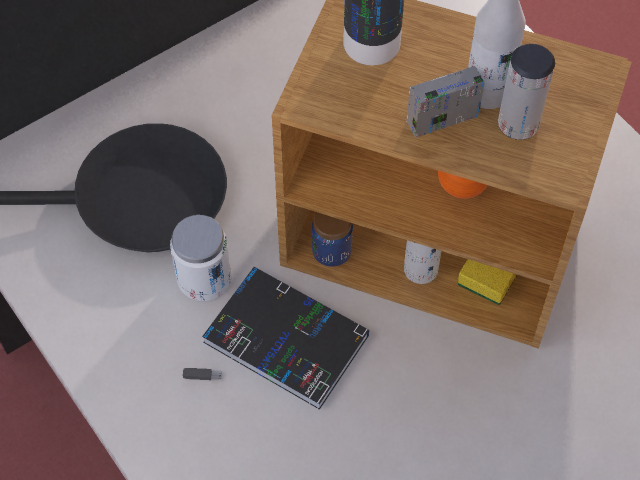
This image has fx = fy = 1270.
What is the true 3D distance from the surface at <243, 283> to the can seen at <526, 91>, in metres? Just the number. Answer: 0.60
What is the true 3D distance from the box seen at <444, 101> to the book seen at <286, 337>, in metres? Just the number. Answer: 0.49
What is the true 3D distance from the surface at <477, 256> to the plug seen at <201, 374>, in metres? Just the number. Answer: 0.45
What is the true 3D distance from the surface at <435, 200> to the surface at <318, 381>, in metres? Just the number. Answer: 0.32
